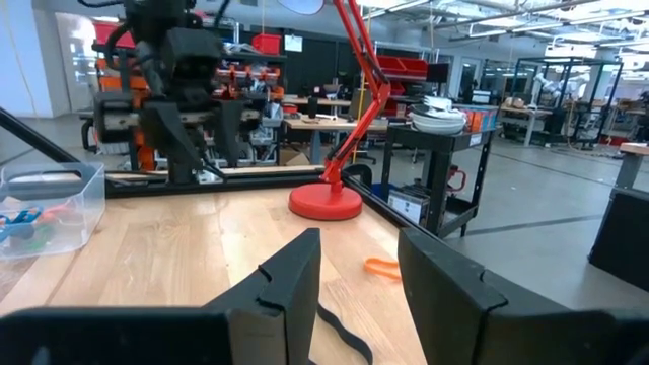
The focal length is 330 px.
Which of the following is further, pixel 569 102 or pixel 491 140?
pixel 569 102

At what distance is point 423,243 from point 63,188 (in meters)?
0.673

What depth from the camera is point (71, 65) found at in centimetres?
501.3

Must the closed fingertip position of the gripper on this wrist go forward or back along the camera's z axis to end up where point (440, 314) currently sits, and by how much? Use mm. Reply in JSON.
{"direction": "back", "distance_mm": 34}

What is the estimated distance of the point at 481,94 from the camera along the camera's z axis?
557.1cm

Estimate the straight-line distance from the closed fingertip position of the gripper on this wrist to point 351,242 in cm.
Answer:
42.2

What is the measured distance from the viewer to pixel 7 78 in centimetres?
452.1

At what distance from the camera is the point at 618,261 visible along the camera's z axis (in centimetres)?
204.5

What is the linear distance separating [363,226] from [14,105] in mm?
6166

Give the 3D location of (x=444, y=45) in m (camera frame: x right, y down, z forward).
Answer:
(2.003, -2.349, 5.513)

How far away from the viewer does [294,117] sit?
2.532 metres

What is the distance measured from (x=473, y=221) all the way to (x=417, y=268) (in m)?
2.940

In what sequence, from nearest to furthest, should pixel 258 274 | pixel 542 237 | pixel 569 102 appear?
pixel 258 274
pixel 542 237
pixel 569 102

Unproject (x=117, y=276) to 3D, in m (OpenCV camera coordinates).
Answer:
(-0.258, 0.114, 0.402)

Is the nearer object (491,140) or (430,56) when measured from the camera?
(491,140)

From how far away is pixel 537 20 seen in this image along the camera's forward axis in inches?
213.47

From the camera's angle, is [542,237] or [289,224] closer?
[289,224]

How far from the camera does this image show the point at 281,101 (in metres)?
2.249

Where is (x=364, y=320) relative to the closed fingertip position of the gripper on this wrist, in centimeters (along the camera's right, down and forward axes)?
(3.1, 12.9, 24.5)

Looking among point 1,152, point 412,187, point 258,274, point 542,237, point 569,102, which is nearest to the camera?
point 258,274

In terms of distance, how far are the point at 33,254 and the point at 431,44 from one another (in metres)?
5.933

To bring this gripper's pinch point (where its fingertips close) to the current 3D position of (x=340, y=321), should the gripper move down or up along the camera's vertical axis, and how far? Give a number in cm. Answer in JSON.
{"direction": "down", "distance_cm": 12.5}

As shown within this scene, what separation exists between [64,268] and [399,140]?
1.836 metres

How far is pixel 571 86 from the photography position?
18.098 ft

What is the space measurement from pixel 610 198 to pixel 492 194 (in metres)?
1.448

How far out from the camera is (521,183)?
3.996 meters

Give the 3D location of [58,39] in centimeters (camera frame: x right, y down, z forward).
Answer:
(-399.7, -216.9, 485.7)
